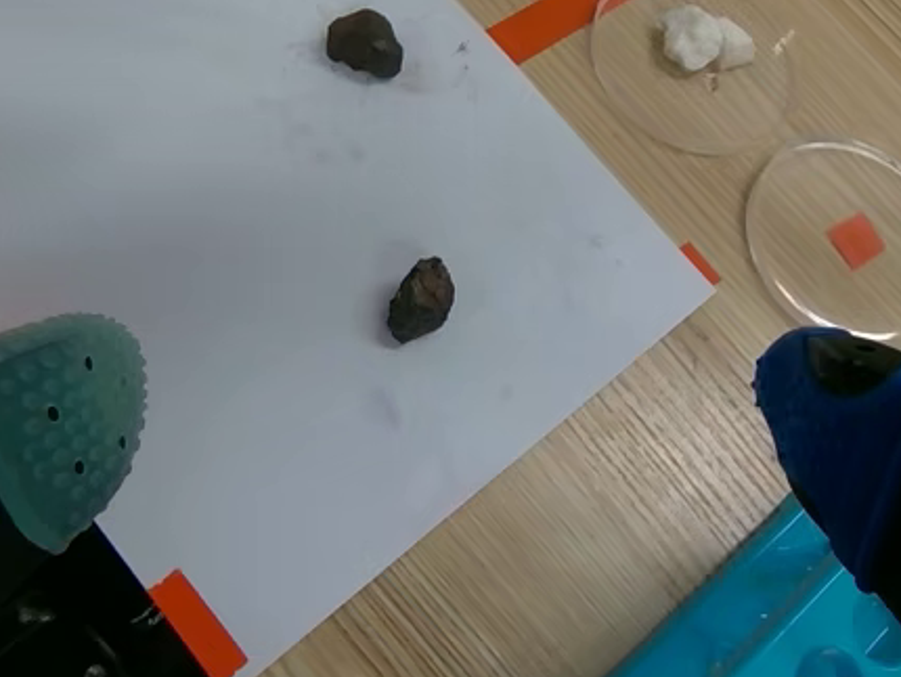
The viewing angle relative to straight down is 20 degrees.
